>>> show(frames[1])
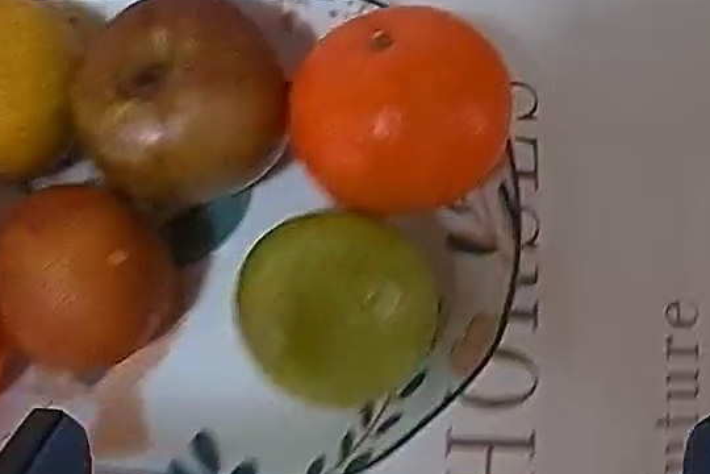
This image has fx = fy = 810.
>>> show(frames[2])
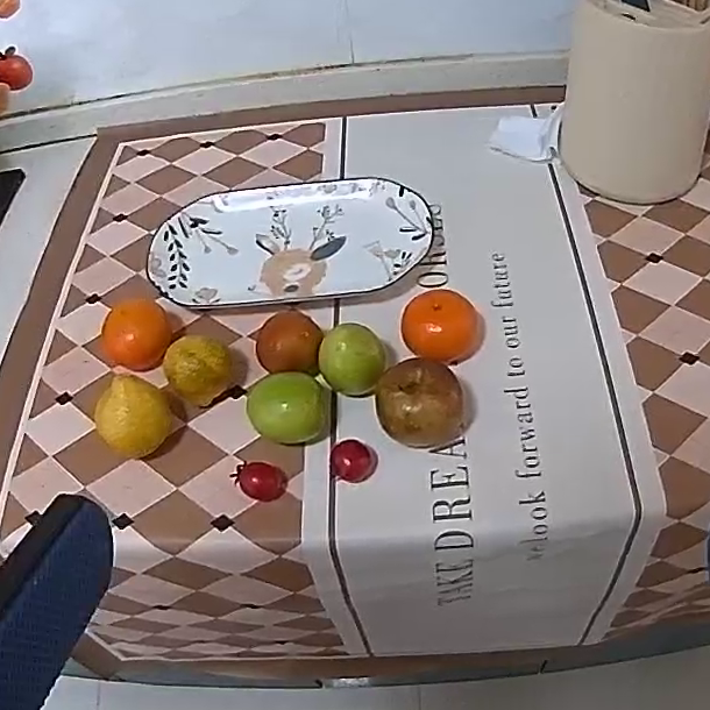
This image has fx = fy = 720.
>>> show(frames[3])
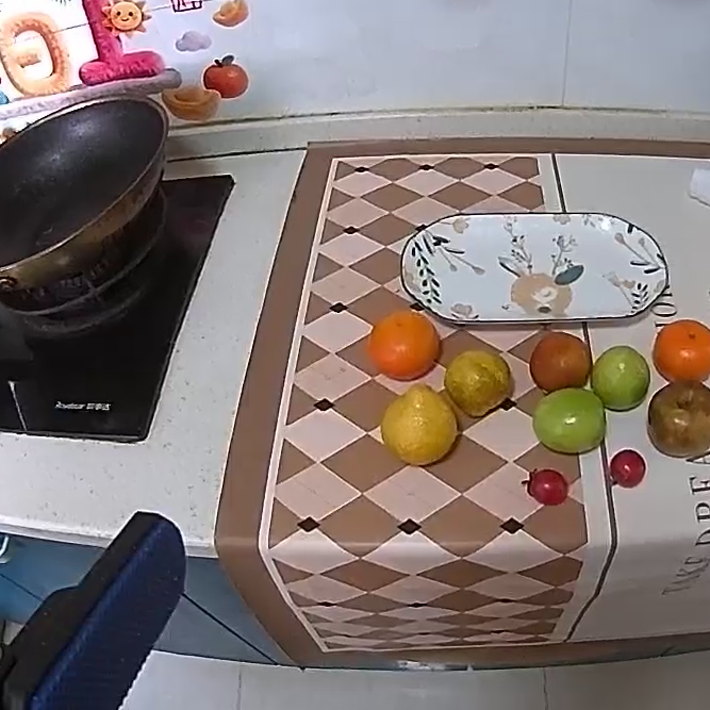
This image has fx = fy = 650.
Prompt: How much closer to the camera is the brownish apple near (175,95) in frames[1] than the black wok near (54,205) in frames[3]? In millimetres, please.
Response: 483 mm.

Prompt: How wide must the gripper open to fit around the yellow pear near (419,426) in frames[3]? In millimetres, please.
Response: About 64 mm.

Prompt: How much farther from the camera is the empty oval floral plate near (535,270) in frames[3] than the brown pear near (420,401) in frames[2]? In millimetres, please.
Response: 173 mm.

